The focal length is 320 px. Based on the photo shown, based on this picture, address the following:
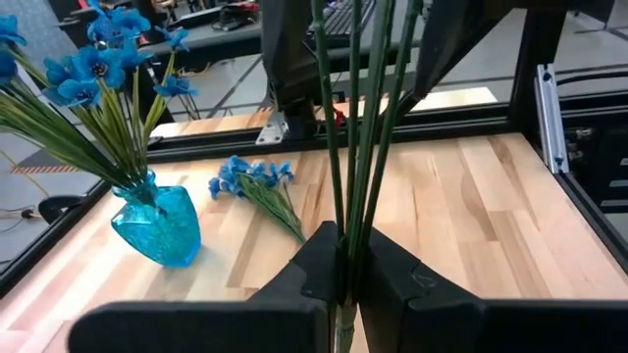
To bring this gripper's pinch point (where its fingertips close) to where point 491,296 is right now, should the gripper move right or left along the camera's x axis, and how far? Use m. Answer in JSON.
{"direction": "right", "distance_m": 0.157}

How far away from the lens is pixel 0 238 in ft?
6.462

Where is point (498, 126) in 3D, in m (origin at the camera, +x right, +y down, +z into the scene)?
(0.288, -0.085, 0.500)

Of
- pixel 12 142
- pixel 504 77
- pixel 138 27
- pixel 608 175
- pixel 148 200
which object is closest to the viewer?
pixel 138 27

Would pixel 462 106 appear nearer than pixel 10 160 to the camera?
Yes

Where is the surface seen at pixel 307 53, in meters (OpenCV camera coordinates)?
(-0.014, -0.188, 0.474)

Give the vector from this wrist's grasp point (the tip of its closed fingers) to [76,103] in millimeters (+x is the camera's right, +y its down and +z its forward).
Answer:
(-190, -76, 126)

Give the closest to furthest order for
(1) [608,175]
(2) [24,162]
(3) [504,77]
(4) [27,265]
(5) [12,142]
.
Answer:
1. (4) [27,265]
2. (1) [608,175]
3. (3) [504,77]
4. (2) [24,162]
5. (5) [12,142]

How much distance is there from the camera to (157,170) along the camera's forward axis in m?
0.612

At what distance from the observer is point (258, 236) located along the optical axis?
1.384 ft

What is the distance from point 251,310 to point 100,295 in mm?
459

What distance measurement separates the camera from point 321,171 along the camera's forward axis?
0.513 m

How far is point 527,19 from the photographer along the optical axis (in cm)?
41.4

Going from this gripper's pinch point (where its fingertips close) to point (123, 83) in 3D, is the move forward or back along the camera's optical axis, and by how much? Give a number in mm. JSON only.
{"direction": "forward", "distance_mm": 155}

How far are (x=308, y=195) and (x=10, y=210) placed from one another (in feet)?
9.079

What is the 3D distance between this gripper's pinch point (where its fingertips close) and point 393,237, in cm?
28.7

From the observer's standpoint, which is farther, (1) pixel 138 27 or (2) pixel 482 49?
(2) pixel 482 49

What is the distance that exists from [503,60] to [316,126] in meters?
2.857

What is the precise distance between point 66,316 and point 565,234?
57.8cm

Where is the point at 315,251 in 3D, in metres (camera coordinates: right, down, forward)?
(0.000, 0.018, 0.081)

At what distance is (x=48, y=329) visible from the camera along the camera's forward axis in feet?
1.193

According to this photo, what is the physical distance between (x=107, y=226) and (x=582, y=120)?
2.471 feet

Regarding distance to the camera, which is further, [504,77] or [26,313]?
[504,77]

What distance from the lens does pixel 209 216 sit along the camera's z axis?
0.474 metres

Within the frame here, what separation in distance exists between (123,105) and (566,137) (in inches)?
23.89

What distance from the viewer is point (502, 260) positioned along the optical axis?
330 mm

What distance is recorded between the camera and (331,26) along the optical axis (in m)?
0.864
